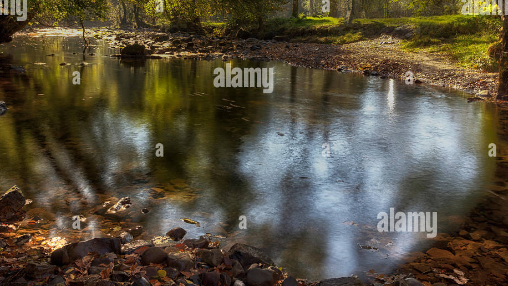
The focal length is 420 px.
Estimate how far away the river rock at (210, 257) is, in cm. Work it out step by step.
Opposite edges: (198, 255), (223, 255)
True span ≈ 22.8 cm
Apparent span = 223 - 198 = 25 px
Depth = focal length * true span / apparent span = 420 * 22.8 / 25 = 383.0 cm
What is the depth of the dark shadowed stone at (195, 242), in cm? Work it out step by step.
Opposite edges: (184, 240), (210, 240)
True span ≈ 27.6 cm
Apparent span = 210 - 184 = 26 px
Depth = focal length * true span / apparent span = 420 * 27.6 / 26 = 445.8 cm
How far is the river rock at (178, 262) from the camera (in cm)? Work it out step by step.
Opposite edges: (166, 261), (193, 261)
True span ≈ 23.9 cm
Apparent span = 193 - 166 = 27 px
Depth = focal length * true span / apparent span = 420 * 23.9 / 27 = 371.8 cm
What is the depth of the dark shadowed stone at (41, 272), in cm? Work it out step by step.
Opposite edges: (22, 271), (55, 271)
True span ≈ 26.4 cm
Apparent span = 55 - 22 = 33 px
Depth = focal length * true span / apparent span = 420 * 26.4 / 33 = 336.0 cm
